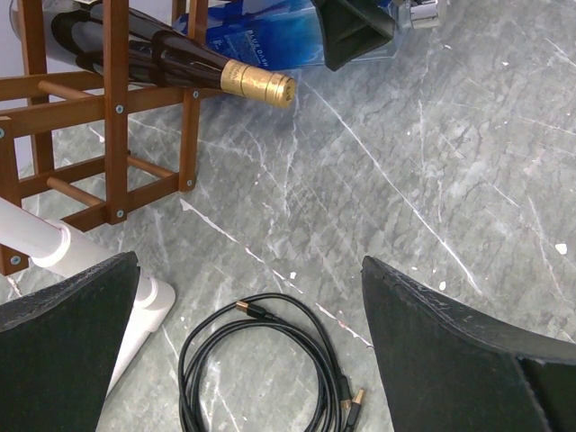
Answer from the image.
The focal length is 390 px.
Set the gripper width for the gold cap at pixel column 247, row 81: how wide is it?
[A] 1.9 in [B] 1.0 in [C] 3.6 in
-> B
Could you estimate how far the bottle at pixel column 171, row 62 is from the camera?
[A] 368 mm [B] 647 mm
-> A
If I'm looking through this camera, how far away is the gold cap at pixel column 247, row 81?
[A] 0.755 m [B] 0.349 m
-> B
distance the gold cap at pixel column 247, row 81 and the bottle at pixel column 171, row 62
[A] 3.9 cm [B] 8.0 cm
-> B
